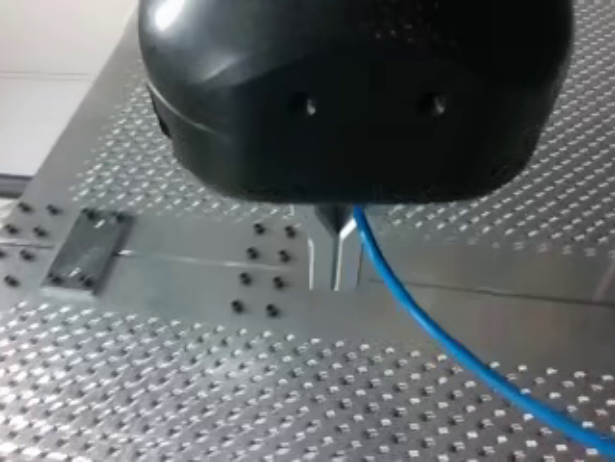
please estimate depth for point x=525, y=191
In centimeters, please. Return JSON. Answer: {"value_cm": 57.3}
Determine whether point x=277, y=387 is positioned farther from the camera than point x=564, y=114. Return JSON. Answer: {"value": false}
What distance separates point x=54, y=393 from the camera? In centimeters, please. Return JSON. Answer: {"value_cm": 44.8}
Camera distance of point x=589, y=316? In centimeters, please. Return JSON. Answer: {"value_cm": 47.7}
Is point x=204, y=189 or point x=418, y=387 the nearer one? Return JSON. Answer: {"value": "point x=418, y=387"}
